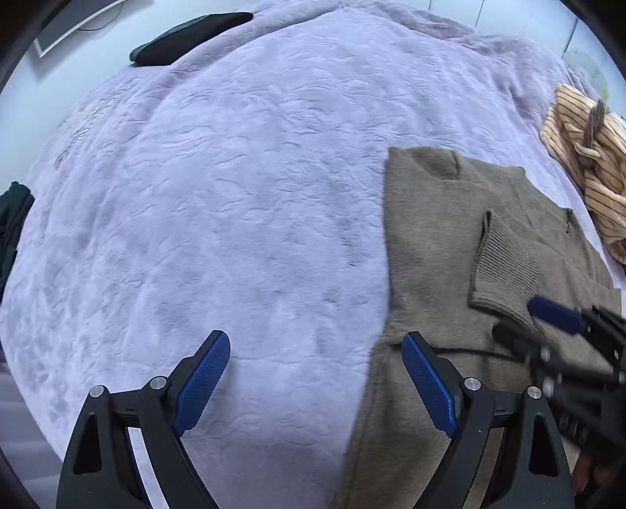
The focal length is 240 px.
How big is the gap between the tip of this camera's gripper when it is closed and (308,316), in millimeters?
16

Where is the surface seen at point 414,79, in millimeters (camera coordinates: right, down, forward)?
(151, -280, 257)

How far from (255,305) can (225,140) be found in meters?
0.158

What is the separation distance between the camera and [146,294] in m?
0.143

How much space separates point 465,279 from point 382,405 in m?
0.099

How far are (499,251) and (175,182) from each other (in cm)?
27.7

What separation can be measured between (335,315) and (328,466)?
0.100 metres

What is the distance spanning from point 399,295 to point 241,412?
0.408 ft

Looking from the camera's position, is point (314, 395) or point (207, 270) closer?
point (314, 395)

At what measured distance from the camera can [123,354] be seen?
0.410 feet

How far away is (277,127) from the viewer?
0.202 m

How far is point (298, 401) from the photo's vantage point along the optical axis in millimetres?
126

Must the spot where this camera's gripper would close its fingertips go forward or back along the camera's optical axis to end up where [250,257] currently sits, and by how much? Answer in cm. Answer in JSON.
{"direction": "forward", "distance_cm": 2.7}

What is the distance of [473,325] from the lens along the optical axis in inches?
5.12

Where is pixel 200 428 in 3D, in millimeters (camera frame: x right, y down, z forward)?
(-72, 104, 115)

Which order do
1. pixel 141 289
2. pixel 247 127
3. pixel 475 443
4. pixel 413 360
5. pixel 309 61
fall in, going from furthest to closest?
pixel 309 61
pixel 247 127
pixel 141 289
pixel 413 360
pixel 475 443

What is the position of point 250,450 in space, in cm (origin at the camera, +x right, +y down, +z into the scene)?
(-3.9, 11.3, 11.1)

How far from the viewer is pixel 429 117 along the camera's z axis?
22.2 cm

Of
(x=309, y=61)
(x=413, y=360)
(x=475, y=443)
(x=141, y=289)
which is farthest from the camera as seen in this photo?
(x=309, y=61)

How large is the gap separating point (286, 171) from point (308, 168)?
0.060 ft

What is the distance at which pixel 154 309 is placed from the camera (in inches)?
5.51

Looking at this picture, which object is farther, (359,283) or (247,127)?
(247,127)

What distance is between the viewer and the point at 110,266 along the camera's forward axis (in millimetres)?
149

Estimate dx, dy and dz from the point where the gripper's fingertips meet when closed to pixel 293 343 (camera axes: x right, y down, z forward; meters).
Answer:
(-0.012, 0.012, 0.009)

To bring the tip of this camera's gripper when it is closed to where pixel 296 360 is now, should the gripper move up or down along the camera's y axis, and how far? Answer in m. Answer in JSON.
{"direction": "down", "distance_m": 0.022}

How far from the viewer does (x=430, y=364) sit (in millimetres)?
80

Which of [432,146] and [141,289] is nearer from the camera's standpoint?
[141,289]
